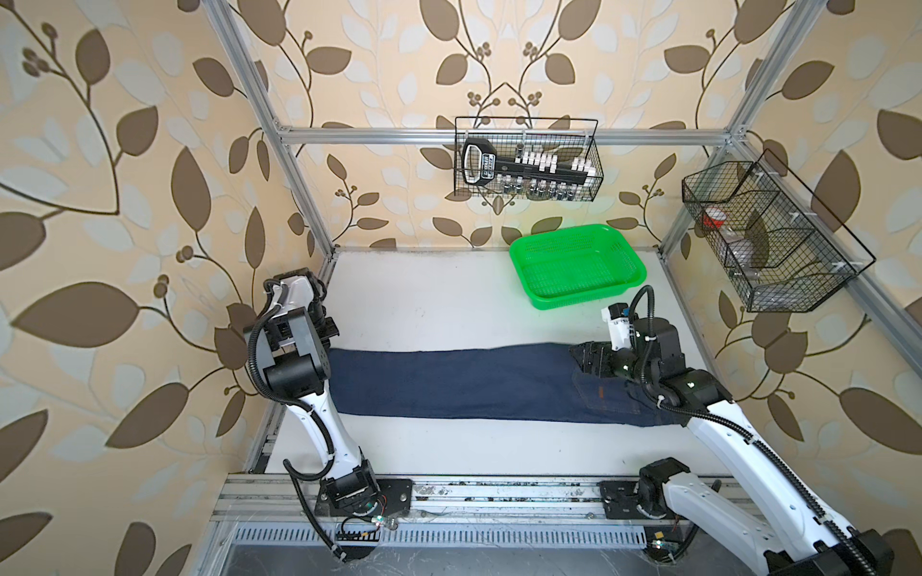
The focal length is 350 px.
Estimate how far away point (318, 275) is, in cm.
122.0
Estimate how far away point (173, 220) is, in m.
0.65
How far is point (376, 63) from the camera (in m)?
0.82
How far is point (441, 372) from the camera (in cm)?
94.4
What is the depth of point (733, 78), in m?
0.84
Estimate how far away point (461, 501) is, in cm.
76.9
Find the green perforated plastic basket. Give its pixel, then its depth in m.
(559, 267), 1.174 m
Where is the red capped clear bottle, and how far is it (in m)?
(714, 218), 0.823 m
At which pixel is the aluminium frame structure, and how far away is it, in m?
(282, 138), 0.932 m
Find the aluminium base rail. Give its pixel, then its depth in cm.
(261, 510), 74.1 cm
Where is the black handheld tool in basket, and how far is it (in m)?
(480, 165), 0.867 m
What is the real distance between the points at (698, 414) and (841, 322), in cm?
41.6
